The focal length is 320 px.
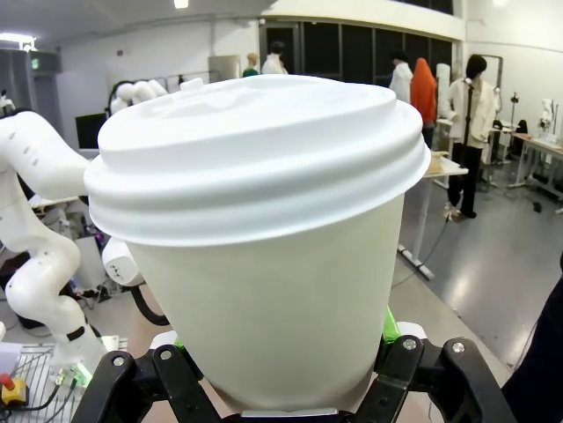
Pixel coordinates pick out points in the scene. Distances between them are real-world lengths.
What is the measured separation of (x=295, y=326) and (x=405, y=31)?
6963 mm

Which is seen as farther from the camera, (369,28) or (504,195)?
(369,28)

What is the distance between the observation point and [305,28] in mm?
5140

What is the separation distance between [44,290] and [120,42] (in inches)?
220.26

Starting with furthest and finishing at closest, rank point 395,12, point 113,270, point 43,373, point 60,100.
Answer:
point 395,12 → point 60,100 → point 43,373 → point 113,270

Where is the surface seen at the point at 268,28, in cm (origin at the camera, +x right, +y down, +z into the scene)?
(-23.6, -337.8, 502.1)

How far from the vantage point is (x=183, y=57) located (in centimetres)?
496.7

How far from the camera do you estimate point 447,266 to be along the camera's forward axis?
2.340 metres

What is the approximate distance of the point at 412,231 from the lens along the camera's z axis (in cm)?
282.9

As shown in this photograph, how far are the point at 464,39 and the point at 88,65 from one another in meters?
7.480

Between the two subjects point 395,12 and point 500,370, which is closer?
point 500,370

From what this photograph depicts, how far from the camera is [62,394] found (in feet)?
2.086

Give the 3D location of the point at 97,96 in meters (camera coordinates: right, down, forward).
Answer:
(-3.196, -2.103, 4.611)

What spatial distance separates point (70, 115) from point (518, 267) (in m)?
6.603

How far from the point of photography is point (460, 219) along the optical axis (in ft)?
9.941

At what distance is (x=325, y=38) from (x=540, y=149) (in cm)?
415.8

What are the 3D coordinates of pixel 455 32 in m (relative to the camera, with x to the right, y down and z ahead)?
(3.752, -4.023, 5.367)

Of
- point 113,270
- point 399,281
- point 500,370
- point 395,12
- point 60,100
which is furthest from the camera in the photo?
point 395,12

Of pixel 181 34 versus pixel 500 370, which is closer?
pixel 500 370

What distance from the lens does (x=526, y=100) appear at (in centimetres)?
394.9

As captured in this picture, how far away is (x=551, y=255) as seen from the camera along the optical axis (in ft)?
7.539

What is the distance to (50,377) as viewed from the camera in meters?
0.677

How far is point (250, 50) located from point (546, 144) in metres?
5.069
